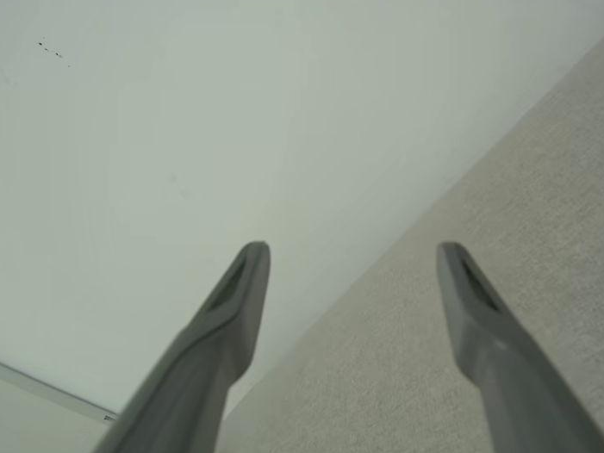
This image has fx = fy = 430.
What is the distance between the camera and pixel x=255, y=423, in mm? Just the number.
558

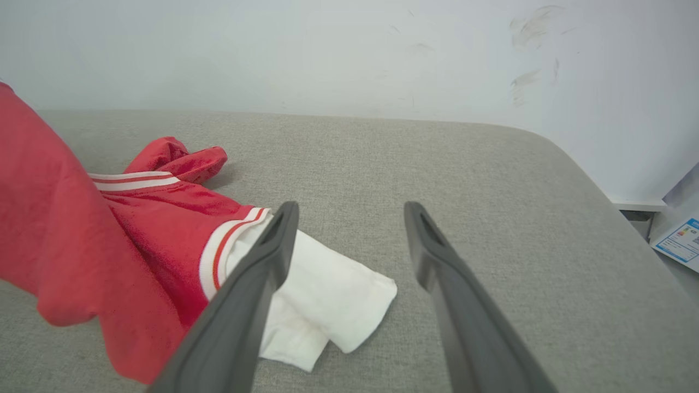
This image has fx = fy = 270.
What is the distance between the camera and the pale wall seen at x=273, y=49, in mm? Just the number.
500

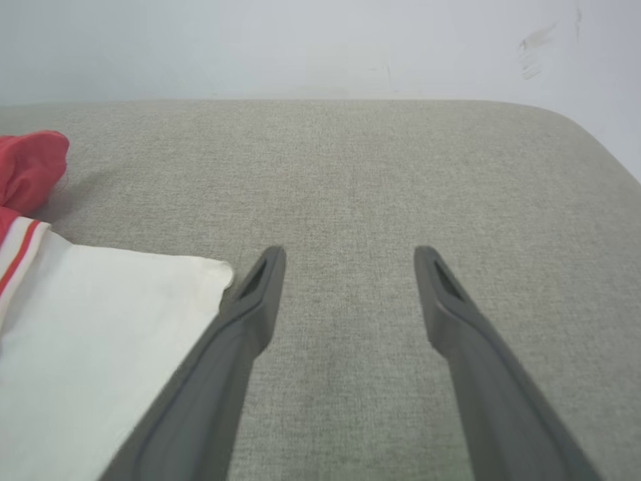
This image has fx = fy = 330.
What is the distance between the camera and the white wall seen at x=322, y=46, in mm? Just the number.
459

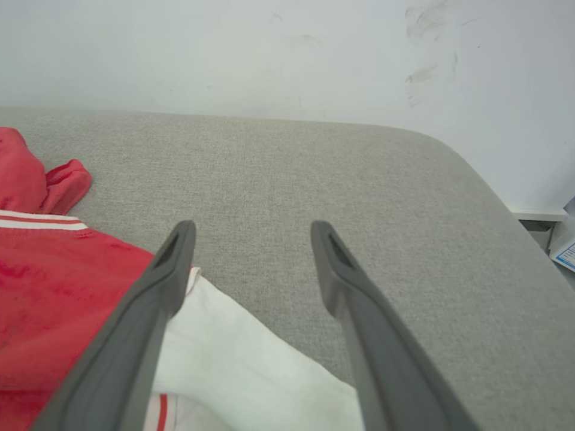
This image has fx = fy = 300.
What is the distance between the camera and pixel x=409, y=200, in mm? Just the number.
302

